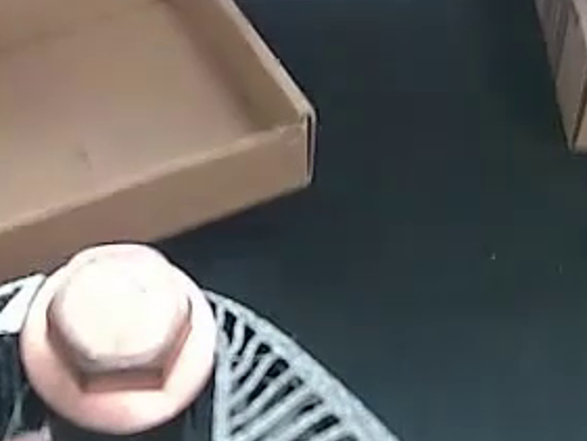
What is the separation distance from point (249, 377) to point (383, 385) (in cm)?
24.3

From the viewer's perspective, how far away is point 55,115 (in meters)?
0.43

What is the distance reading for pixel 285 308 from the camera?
37.1cm

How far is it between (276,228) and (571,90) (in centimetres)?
13.2

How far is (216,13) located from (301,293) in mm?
138

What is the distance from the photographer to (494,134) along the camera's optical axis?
1.378ft

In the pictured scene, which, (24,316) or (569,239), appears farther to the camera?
(569,239)

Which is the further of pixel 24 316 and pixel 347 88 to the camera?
pixel 347 88

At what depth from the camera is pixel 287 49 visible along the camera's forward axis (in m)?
0.46

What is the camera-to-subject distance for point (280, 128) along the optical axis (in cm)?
36.8

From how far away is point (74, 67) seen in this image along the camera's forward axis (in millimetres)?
449

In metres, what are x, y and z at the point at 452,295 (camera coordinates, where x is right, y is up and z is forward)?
(0.058, -0.027, 0.370)

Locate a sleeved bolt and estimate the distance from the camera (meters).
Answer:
(111,327), 0.105 meters

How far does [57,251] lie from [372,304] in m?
0.12

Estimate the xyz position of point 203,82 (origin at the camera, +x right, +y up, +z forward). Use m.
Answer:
(-0.041, 0.064, 0.441)

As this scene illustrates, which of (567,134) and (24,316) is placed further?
(567,134)

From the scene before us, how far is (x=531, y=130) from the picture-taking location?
420mm

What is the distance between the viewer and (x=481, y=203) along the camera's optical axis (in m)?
0.40
